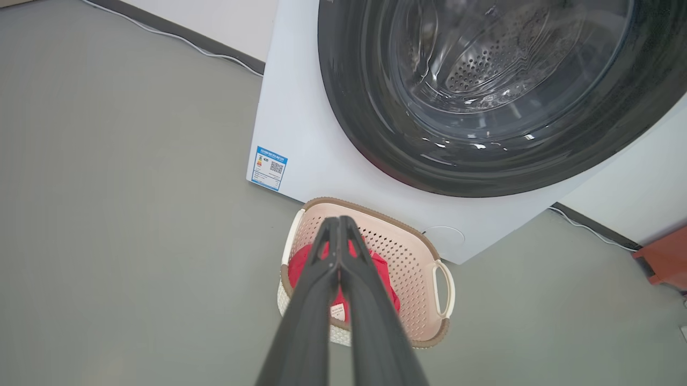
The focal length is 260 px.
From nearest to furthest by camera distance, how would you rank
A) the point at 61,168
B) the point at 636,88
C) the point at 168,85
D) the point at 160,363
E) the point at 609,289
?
the point at 636,88
the point at 160,363
the point at 61,168
the point at 168,85
the point at 609,289

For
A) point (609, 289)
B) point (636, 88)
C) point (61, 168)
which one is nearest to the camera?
point (636, 88)

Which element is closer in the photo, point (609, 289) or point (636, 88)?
point (636, 88)

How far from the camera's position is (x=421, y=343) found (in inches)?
15.94

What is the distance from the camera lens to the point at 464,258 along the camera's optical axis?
0.716 m

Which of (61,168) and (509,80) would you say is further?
(61,168)

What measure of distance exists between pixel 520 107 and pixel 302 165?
16.78 inches

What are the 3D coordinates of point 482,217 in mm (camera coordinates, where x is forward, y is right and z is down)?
(598, 315, 28)

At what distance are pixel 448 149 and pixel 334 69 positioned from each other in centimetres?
24.1

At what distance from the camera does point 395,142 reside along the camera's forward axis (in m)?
0.471

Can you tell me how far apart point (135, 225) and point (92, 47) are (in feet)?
2.396

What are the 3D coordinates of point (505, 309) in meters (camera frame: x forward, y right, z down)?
(0.736, 0.459, 0.297)

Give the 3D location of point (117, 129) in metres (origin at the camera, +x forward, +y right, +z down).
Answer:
(0.644, -0.569, -0.191)

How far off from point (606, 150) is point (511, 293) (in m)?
0.537

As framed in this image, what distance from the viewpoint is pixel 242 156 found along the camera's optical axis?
744 millimetres

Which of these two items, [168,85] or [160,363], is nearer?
[160,363]

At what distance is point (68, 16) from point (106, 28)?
12.5 cm

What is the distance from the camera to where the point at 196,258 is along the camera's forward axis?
0.520m

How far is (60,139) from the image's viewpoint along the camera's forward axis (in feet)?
1.865

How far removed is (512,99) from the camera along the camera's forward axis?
0.437 meters

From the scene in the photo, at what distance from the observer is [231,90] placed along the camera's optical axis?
3.034 ft

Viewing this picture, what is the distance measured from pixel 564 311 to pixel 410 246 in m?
0.667

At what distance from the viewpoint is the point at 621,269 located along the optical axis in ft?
3.827
